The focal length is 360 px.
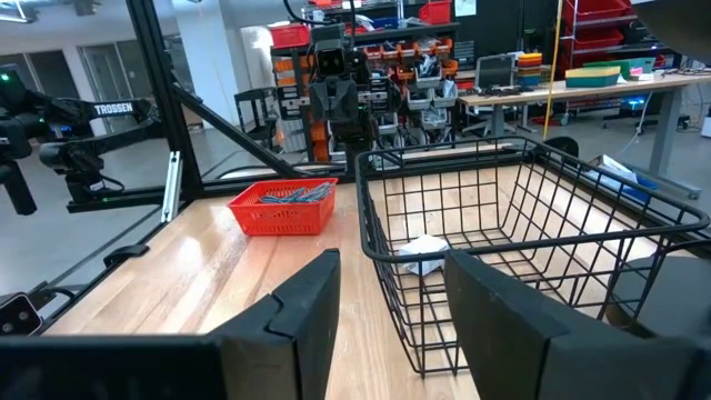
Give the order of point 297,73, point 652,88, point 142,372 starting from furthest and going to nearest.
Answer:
point 297,73 → point 652,88 → point 142,372

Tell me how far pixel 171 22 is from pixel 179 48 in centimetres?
29.8

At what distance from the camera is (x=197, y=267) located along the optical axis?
0.495 meters

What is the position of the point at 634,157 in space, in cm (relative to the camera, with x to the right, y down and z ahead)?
(220.5, -35.5, 284.5)

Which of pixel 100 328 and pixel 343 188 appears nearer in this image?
pixel 100 328

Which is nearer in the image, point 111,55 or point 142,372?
point 142,372

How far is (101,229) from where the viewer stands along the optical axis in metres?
2.870

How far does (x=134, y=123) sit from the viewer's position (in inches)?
28.28

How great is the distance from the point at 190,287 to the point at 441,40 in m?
2.034

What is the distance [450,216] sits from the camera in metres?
0.562

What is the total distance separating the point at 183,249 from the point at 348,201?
11.18 inches

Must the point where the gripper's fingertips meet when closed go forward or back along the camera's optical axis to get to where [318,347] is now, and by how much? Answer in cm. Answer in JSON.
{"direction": "back", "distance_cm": 3.4}

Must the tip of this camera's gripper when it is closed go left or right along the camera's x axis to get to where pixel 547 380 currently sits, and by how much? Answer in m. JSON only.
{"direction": "right", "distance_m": 0.020}

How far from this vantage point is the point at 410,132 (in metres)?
2.328

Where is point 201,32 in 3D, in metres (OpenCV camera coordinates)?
(-1.965, -2.147, 4.569)

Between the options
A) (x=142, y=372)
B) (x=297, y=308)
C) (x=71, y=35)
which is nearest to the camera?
(x=142, y=372)

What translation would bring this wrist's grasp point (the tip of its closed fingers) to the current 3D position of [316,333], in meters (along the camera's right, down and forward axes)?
(-0.019, 0.008, -0.037)

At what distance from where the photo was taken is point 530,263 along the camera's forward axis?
417mm

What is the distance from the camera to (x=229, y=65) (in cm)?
474.3

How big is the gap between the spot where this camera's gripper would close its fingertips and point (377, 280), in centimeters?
32.0

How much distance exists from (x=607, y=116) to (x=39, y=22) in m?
6.566

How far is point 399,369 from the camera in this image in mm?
294

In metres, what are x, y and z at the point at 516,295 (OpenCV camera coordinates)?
(0.033, 0.019, 0.074)

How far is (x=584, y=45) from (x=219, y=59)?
416.4 centimetres

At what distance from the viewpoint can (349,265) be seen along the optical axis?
45.9 cm

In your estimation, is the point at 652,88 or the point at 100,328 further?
the point at 652,88

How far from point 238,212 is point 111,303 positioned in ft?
0.644
